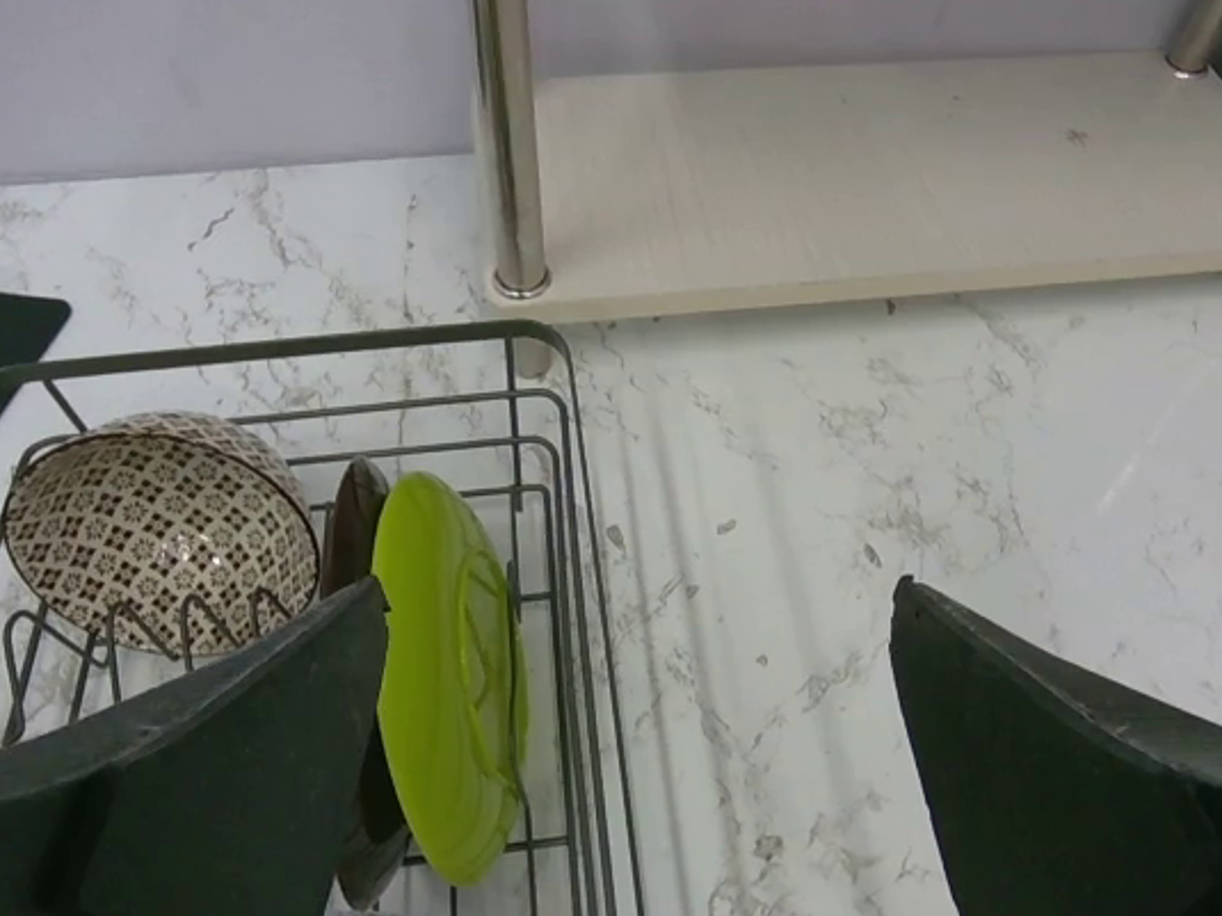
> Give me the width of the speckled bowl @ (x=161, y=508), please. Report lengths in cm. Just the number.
11.8
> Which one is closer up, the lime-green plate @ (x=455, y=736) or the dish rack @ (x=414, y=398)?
lime-green plate
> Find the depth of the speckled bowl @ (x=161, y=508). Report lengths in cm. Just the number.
35.6
